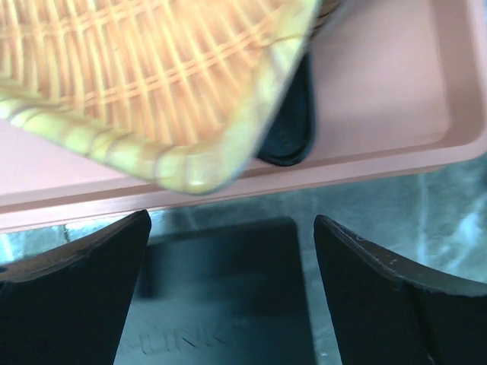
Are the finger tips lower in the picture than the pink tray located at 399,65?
Yes.
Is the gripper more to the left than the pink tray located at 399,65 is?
yes
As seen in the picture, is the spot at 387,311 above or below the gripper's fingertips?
The spot at 387,311 appears below the gripper's fingertips in the picture.
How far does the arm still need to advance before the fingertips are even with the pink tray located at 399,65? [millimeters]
The approach-axis offset between the TCP and the pink tray located at 399,65 is 65 mm.
